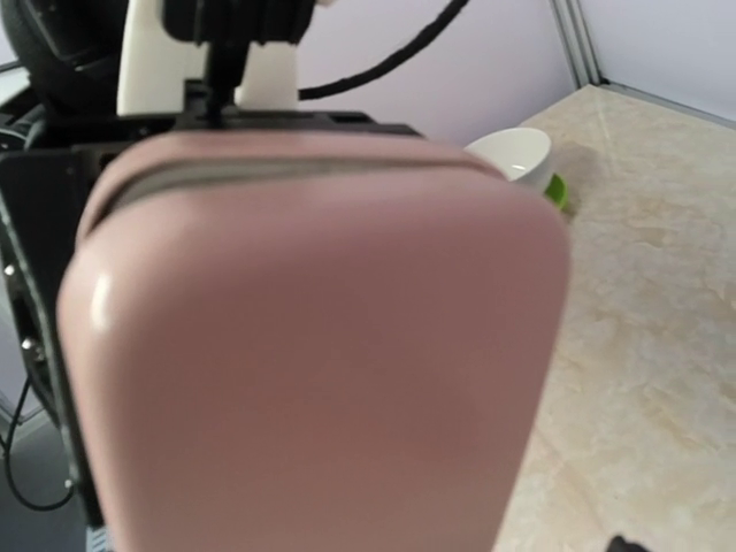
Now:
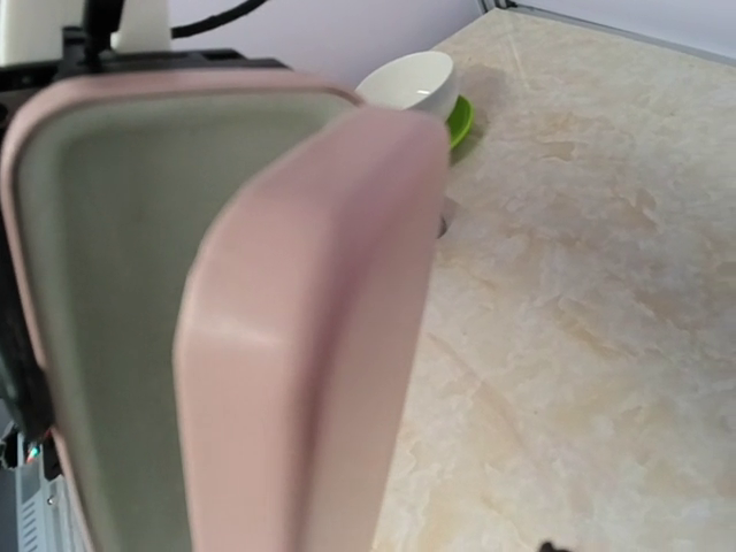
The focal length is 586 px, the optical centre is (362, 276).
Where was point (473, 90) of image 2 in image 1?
[566, 167]
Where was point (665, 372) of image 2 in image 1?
out of view
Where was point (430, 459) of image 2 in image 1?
[510, 534]
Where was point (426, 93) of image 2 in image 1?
[522, 169]
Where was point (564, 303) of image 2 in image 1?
[649, 391]
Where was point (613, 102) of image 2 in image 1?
[705, 191]
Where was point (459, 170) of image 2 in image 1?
hidden
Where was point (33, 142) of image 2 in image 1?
moved
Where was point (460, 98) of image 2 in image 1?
[555, 176]
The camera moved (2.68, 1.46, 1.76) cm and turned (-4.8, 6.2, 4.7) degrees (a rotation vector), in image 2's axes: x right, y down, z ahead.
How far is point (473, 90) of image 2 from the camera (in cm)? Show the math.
Same point in image 1: (566, 167)
Lens distortion: too large to triangulate
Depth ≈ 67.2 cm
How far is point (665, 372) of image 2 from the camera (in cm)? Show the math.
Same point in image 1: out of view, so can't triangulate
Depth ≈ 34.8 cm
